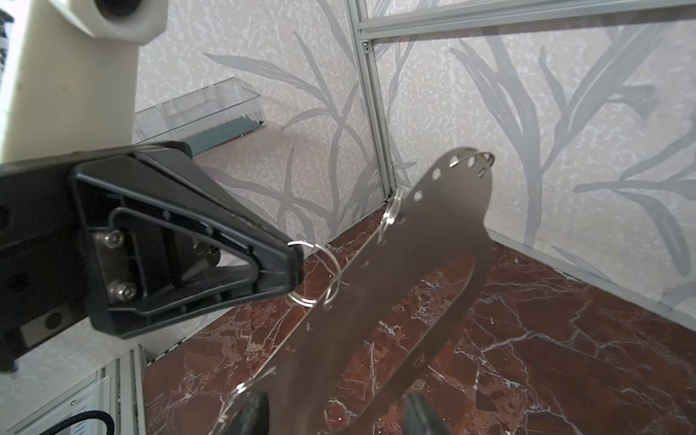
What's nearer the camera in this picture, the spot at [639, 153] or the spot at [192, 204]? the spot at [192, 204]
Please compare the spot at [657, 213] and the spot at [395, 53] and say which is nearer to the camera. the spot at [657, 213]
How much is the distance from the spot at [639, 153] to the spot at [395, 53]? about 45.6 cm
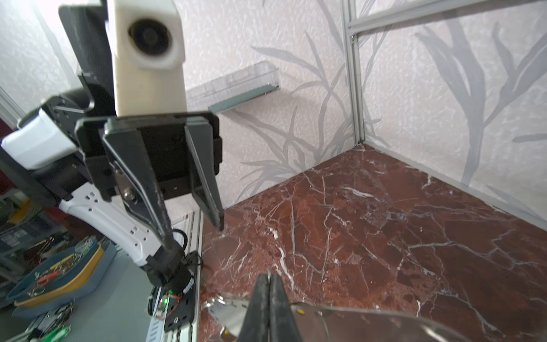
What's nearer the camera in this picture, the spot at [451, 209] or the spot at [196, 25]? the spot at [451, 209]
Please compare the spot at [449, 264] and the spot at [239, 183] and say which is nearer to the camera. the spot at [449, 264]
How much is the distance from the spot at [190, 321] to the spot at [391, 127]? about 80.6 cm
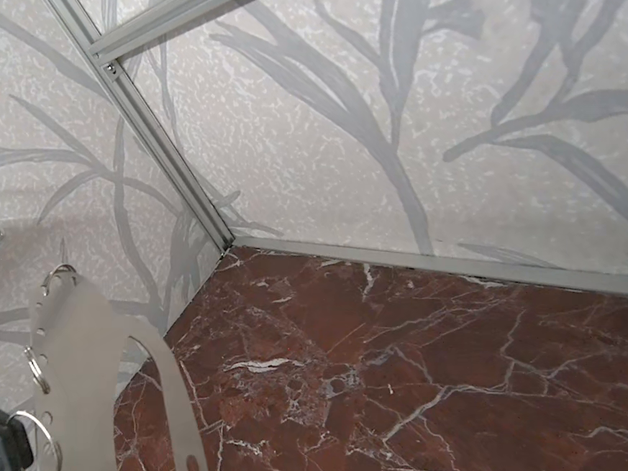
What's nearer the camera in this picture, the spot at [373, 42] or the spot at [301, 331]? the spot at [373, 42]
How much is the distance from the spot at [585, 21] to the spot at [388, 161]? about 22.3 cm
